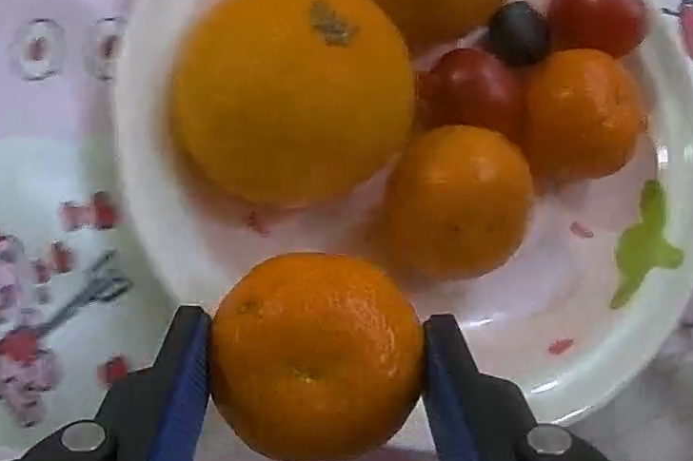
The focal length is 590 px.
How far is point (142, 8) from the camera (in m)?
0.15
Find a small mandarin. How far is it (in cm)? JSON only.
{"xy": [459, 202], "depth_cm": 14.5}
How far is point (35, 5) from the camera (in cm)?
15.7
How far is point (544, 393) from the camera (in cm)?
15.0
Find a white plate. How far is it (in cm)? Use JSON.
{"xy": [159, 198], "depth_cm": 14.5}
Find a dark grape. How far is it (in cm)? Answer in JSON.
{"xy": [518, 33], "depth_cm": 18.8}
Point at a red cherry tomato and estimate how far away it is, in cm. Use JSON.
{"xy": [470, 93], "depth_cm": 17.0}
